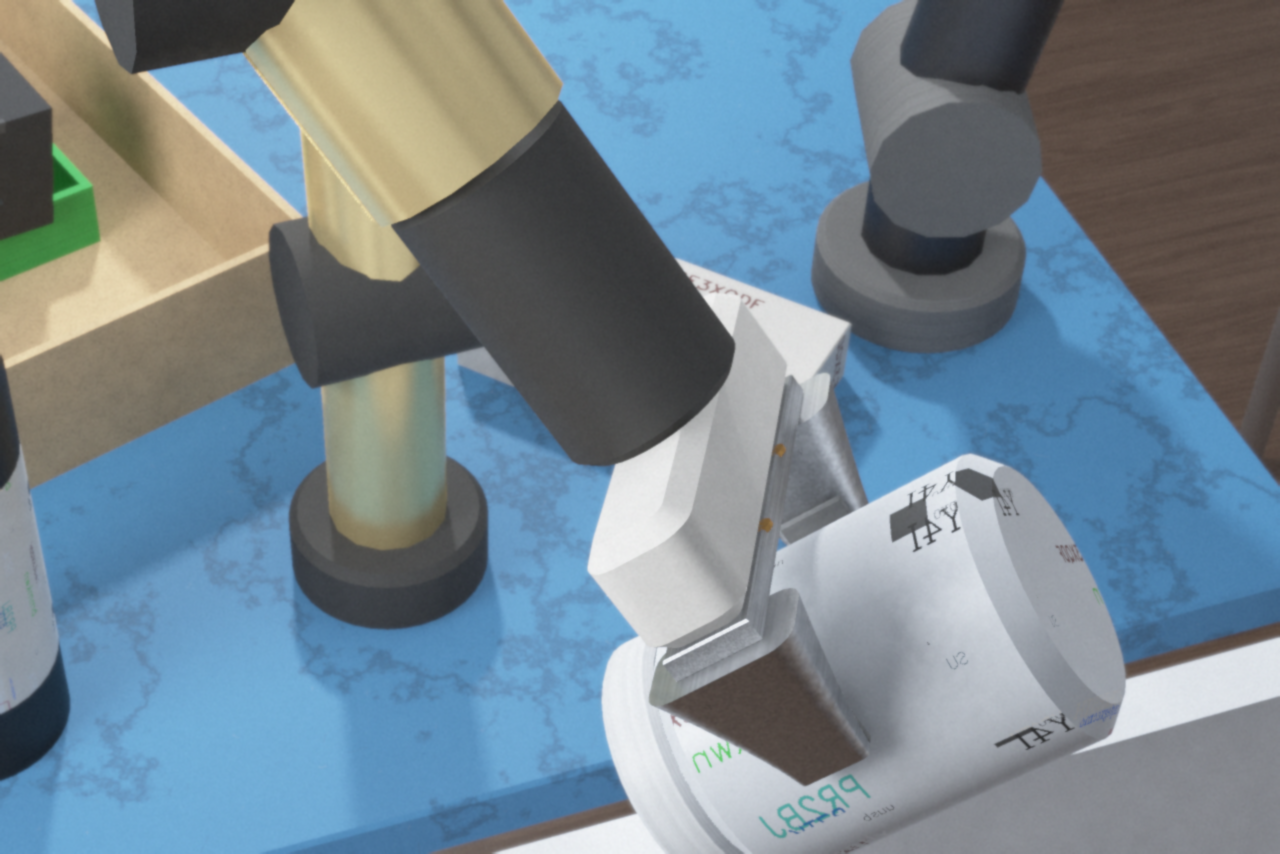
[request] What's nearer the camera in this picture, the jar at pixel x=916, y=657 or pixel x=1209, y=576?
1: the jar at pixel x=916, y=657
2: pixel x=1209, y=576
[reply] 1
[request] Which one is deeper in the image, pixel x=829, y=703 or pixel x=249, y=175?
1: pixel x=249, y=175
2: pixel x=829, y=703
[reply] 1
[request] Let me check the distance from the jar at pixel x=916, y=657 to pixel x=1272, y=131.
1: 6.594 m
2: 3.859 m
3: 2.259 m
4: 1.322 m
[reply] 3
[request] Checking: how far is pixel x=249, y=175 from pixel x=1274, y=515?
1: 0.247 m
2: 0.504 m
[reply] 2
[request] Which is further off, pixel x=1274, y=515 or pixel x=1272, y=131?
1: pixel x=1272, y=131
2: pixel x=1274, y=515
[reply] 1
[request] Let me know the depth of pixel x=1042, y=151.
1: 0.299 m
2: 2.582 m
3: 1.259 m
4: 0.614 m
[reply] 2
